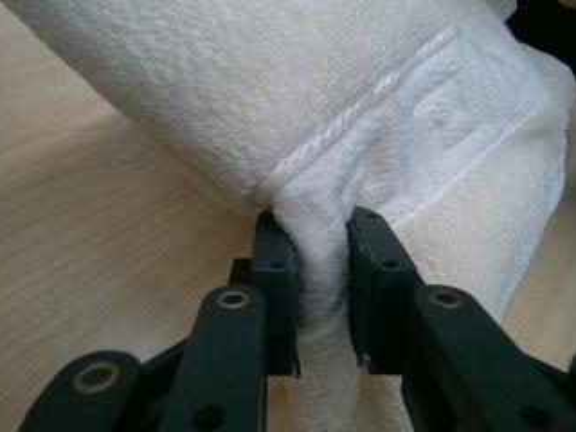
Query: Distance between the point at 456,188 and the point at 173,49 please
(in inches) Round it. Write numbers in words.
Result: four inches
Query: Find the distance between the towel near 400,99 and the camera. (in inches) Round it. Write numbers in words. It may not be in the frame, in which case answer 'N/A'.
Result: five inches
